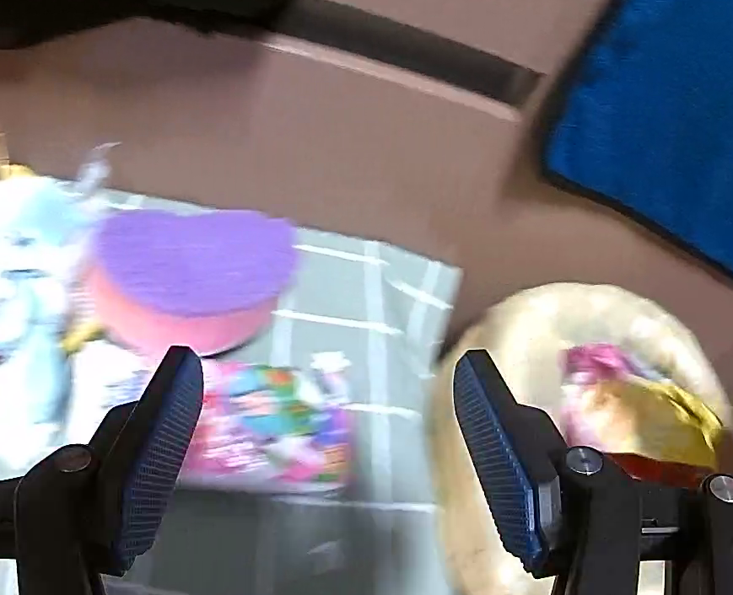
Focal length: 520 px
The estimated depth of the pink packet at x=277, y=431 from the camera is 7.9 in.
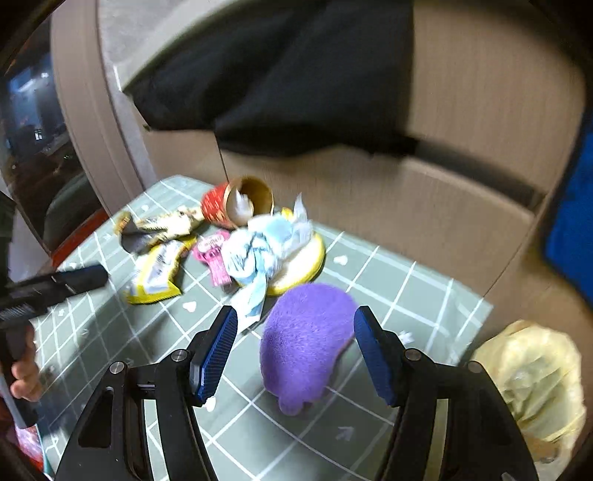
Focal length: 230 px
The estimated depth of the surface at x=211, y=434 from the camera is 5.1 in.
